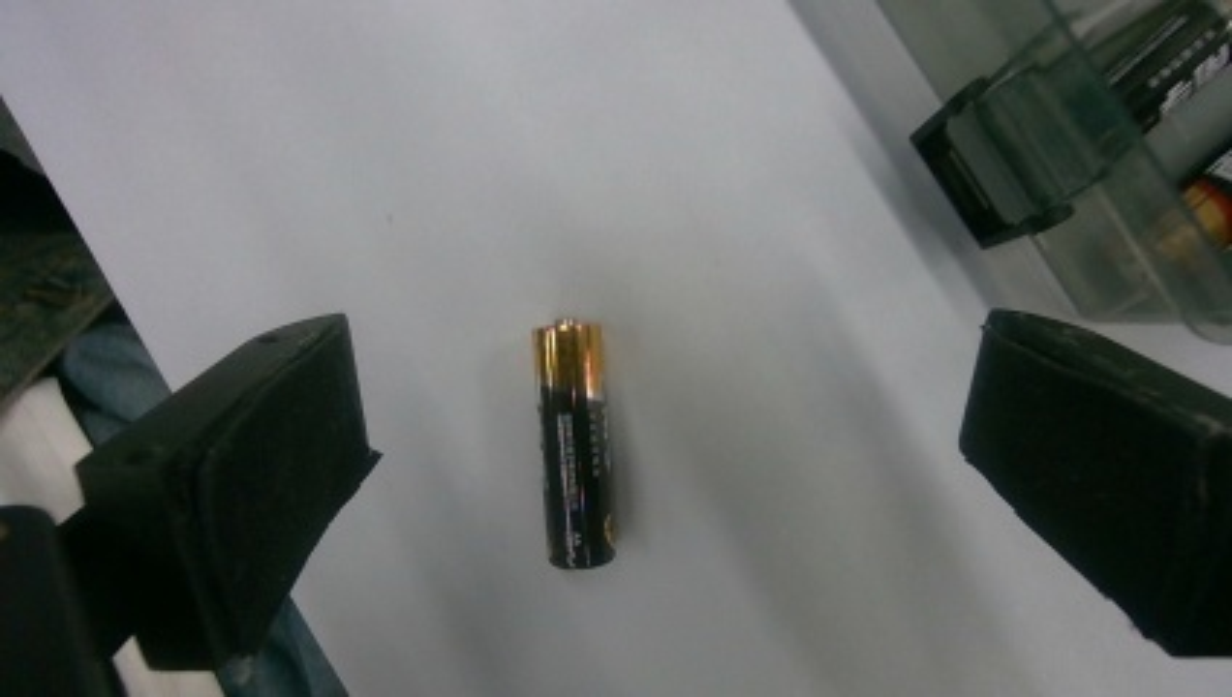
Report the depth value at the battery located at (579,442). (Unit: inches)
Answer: Depth: 4.9 inches.
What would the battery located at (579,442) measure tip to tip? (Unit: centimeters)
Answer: Looks like 4.9 centimeters.
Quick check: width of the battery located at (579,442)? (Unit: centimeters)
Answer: About 1.3 centimeters, judging by the image.
